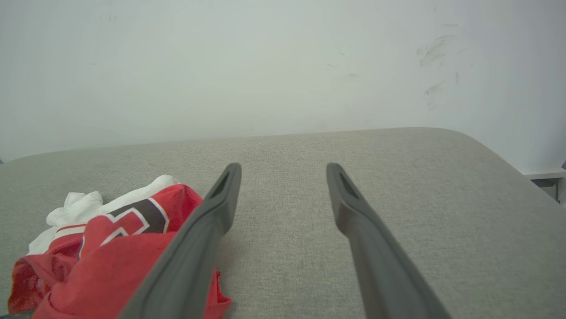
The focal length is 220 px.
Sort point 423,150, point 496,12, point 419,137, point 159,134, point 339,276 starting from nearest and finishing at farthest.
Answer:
point 339,276 → point 423,150 → point 419,137 → point 496,12 → point 159,134

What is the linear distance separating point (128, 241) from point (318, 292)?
155mm

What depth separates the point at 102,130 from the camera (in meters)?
0.635

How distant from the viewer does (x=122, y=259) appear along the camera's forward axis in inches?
5.24

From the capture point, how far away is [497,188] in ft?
0.886

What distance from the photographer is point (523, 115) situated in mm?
542

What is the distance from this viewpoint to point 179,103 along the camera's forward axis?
577 mm

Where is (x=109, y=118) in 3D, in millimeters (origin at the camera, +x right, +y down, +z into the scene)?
(-497, -112, 612)

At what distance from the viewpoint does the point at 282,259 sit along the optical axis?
0.212 metres

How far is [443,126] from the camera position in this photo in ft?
1.888

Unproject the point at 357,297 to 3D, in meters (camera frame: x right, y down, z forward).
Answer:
(0.064, 0.119, 0.181)

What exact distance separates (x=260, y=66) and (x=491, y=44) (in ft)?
1.738

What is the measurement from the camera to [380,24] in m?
0.459

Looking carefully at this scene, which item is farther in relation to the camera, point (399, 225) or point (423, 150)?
point (423, 150)

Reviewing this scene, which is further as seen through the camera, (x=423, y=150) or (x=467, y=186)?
(x=423, y=150)

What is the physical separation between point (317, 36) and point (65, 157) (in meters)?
0.617

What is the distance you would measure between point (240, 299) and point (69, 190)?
348mm

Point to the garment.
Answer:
(111, 239)
